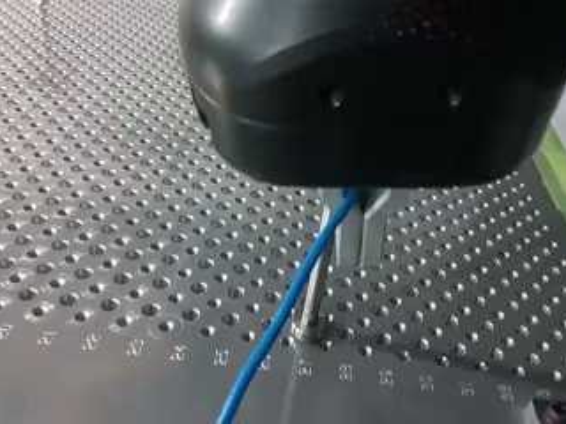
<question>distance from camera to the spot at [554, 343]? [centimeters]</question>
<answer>approximately 28.7 centimeters</answer>
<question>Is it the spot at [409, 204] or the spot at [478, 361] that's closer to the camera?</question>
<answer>the spot at [478, 361]</answer>
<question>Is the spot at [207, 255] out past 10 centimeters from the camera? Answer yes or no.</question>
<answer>yes</answer>
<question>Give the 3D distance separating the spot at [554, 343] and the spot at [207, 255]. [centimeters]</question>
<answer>approximately 20.1 centimeters</answer>
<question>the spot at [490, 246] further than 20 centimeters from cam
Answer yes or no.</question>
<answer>yes</answer>
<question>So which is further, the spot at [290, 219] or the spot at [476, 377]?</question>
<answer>the spot at [290, 219]</answer>
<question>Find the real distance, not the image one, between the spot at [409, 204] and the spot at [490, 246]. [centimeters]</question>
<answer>approximately 6.5 centimeters</answer>
